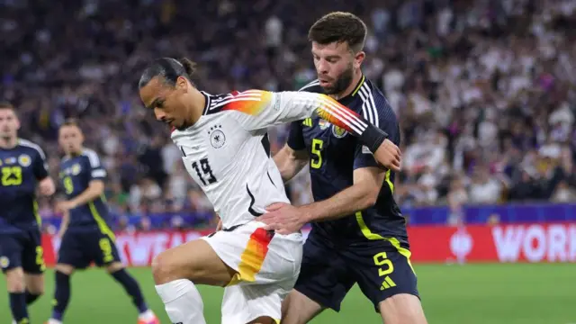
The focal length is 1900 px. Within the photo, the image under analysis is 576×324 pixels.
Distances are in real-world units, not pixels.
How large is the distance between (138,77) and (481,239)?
1483cm

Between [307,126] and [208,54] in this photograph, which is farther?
[208,54]

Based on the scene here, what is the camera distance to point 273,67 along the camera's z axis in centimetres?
4631

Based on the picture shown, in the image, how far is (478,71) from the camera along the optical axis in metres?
41.5

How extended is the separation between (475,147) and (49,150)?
11102 mm

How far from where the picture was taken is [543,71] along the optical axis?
40.2 m

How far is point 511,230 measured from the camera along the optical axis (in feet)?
115

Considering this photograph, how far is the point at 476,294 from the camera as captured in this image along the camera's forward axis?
24797 mm

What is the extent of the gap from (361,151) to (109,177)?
104ft

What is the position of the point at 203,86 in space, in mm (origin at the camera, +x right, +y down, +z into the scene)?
(-2048, -1829, 46344)

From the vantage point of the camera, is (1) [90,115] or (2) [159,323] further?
(1) [90,115]

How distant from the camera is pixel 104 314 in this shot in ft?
72.3

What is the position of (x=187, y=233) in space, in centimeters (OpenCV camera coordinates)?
(-195, 139, 3709)

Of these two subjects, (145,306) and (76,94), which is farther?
(76,94)

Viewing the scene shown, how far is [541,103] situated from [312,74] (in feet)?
22.0

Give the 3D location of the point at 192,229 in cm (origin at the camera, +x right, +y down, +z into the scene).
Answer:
(-188, 133, 3731)

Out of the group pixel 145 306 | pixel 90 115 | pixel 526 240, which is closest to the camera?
pixel 145 306

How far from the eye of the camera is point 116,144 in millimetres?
43687

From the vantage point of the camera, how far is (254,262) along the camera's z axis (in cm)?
1016

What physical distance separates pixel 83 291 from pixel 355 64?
18.0 meters

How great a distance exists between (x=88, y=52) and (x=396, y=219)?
3961 centimetres

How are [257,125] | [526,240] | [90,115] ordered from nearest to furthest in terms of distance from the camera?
[257,125], [526,240], [90,115]

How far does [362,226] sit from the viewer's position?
11352 millimetres
